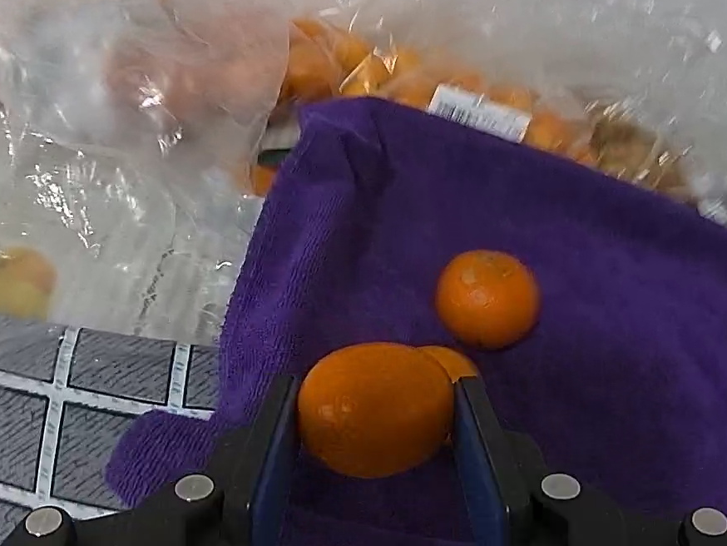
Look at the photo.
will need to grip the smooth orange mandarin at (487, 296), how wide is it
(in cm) 4.2 cm
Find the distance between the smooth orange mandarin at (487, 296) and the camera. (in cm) 18.8 cm
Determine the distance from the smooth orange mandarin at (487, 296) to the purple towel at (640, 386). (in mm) 94 mm
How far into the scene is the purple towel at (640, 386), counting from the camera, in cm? 20.8 cm
